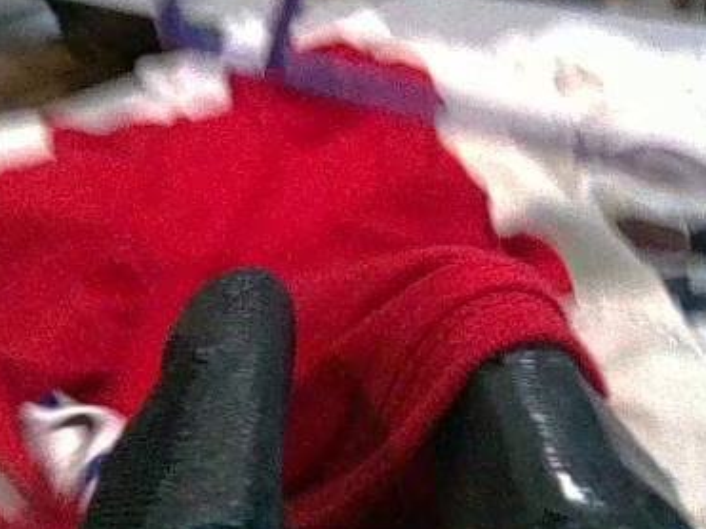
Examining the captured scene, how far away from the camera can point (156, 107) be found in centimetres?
60.4

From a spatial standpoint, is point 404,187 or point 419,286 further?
point 404,187

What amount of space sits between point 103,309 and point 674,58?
0.465m

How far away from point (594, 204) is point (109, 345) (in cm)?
22.4

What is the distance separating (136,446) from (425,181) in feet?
0.806

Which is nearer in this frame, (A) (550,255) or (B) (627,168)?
(A) (550,255)

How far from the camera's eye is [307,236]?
1.076ft

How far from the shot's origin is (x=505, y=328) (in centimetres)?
7.2

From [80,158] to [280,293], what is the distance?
337 millimetres

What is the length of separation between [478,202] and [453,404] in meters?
0.224

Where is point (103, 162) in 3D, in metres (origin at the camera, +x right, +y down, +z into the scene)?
(-0.128, -0.052, 0.388)

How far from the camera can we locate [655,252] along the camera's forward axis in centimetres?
35.6

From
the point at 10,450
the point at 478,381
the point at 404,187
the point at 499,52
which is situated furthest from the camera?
the point at 499,52

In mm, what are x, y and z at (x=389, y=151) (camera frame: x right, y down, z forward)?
(17, -55, 379)

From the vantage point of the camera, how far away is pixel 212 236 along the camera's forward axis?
33.8 cm

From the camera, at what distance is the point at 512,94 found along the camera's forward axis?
0.497 metres

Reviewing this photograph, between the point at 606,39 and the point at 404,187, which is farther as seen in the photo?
the point at 606,39

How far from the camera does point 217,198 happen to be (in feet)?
1.209

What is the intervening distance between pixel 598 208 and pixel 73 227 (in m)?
0.232

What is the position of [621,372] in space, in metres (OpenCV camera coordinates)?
(0.085, 0.034, 0.256)

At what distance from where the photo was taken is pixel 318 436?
0.307ft

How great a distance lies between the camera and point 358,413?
8.9 centimetres

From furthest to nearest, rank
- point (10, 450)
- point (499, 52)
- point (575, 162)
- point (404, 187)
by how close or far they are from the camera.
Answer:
1. point (499, 52)
2. point (575, 162)
3. point (404, 187)
4. point (10, 450)
